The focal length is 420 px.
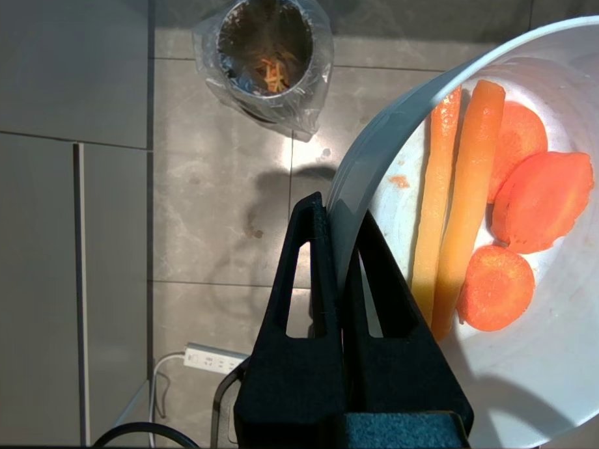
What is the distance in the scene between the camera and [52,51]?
0.61 meters

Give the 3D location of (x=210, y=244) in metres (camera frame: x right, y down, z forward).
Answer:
(-0.243, 0.055, 1.155)

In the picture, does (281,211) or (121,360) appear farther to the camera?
(281,211)

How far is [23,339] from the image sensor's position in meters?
0.57

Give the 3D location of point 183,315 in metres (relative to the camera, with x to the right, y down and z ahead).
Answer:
(-0.327, 0.257, 1.182)

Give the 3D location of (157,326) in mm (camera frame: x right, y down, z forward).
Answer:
(-401, 290, 1186)

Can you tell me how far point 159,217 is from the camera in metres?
1.14

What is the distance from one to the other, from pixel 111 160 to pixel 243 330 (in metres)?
0.60

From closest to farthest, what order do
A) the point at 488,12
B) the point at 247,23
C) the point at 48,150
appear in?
the point at 48,150
the point at 247,23
the point at 488,12

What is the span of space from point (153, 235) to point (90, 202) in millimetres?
406

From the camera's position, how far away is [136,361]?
101.3 cm

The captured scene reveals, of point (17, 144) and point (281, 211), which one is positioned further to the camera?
point (281, 211)

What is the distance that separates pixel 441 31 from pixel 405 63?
119mm

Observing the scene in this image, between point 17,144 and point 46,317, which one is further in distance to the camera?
point 46,317

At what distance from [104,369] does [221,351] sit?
15.55 inches

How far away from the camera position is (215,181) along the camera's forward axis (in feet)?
3.71

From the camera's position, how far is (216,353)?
1173mm

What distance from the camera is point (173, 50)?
1.08 meters

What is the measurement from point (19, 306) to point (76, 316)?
0.526ft

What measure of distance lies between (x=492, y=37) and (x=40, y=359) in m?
1.20

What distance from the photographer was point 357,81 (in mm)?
1100

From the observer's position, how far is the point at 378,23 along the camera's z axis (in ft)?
3.54

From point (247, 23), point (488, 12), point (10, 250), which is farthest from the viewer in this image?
point (488, 12)
